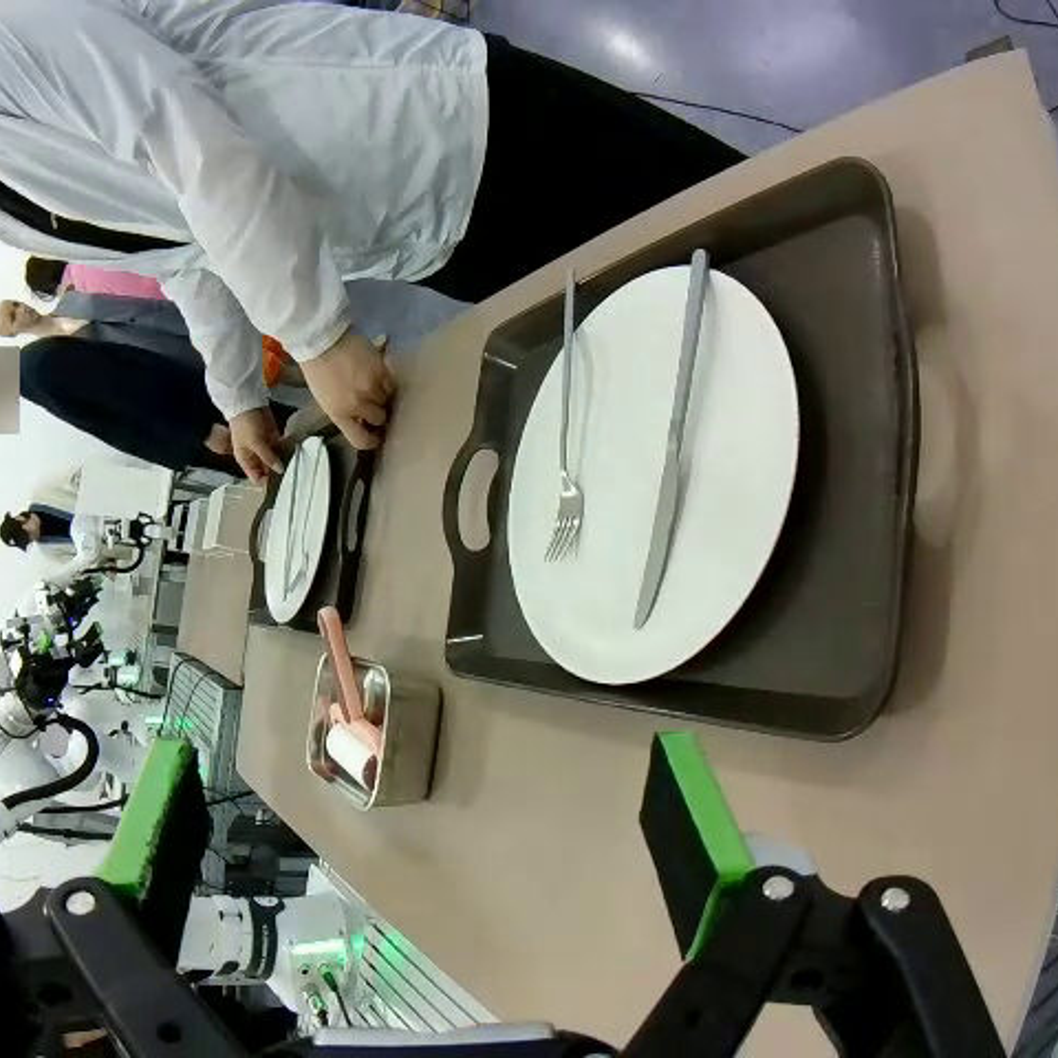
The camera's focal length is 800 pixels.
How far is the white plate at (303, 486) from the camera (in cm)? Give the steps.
True size ≈ 25.6 cm
Opposite edges: (281, 623), (312, 438)
Size in the image = √((312 − 281)² + (623 − 438)²) = 188 px
Depth = focal length × true size ÷ size in the image = 800 × 25.6 ÷ 188 = 108.9 cm
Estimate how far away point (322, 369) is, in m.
0.814
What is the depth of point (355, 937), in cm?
105.1
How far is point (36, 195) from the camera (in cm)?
70.9
